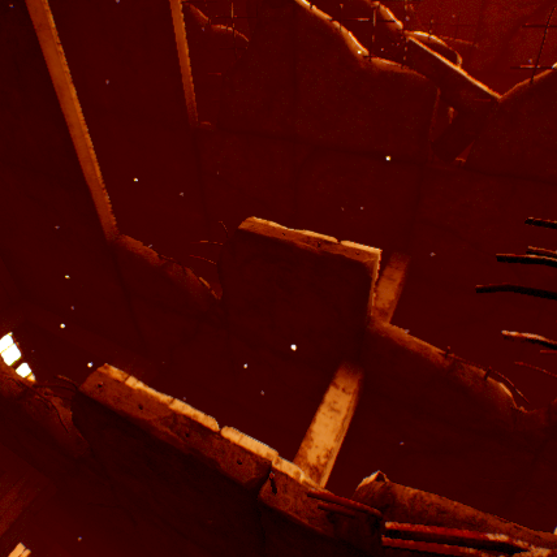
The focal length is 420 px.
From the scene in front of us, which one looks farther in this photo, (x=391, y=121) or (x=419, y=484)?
(x=419, y=484)

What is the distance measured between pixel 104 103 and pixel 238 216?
4.42 meters

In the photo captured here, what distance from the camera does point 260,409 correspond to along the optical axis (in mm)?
9142

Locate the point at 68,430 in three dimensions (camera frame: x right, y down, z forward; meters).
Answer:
(-2.70, 1.91, 5.43)

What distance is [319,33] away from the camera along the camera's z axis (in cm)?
662

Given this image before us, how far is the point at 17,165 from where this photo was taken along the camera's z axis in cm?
779

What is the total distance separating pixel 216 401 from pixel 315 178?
551 centimetres

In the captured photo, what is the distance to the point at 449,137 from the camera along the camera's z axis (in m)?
7.21

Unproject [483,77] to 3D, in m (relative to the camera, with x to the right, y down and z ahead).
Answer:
(5.57, -5.52, 11.10)

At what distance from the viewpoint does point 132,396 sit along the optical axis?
406 cm

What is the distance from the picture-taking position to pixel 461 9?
41.6ft

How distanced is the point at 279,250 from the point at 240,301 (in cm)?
157

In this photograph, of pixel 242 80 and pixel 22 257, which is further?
pixel 22 257

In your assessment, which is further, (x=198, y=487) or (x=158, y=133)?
(x=158, y=133)

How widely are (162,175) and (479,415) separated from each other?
857 centimetres

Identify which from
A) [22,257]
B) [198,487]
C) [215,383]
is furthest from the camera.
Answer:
[22,257]

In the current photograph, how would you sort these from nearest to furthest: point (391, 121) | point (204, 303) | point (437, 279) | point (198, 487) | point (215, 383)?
point (198, 487)
point (391, 121)
point (204, 303)
point (437, 279)
point (215, 383)

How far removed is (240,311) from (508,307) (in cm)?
522

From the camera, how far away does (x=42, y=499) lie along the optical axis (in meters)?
8.15

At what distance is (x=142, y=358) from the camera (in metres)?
10.3

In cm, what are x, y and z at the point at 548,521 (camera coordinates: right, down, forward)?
(401, 356, 686)

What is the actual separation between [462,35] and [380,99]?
902 centimetres

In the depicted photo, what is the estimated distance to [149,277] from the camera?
314 inches
